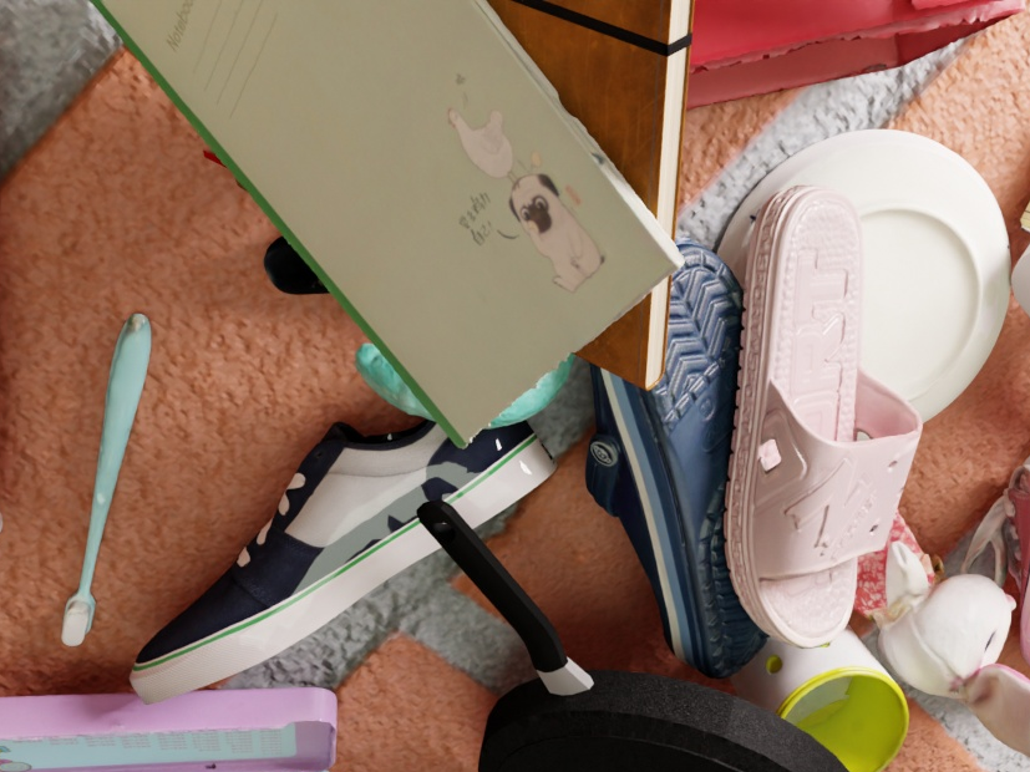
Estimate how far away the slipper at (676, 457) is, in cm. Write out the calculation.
Edges: (681, 237), (712, 678)
Real size across the line of sight ≈ 23.5 cm
Apparent size = sqrt((712 - 681)^2 + (678 - 237)^2) = 442 px
Focal length ≈ 1140 px
Distance from the camera = focal length * real size / apparent size = 1140 * 23.5 / 442 = 60.6 cm
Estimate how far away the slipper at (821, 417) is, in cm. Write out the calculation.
Edges: (842, 195), (804, 647)
Real size across the line of sight ≈ 22.5 cm
Apparent size = sqrt((842 - 804)^2 + (647 - 195)^2) = 454 px
Distance from the camera = focal length * real size / apparent size = 1140 * 22.5 / 454 = 56.5 cm
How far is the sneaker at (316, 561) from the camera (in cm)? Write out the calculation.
Edges: (130, 679), (529, 423)
Real size across the line of sight ≈ 24.0 cm
Apparent size = sqrt((529 - 130)^2 + (679 - 423)^2) = 474 px
Distance from the camera = focal length * real size / apparent size = 1140 * 24.0 / 474 = 57.7 cm
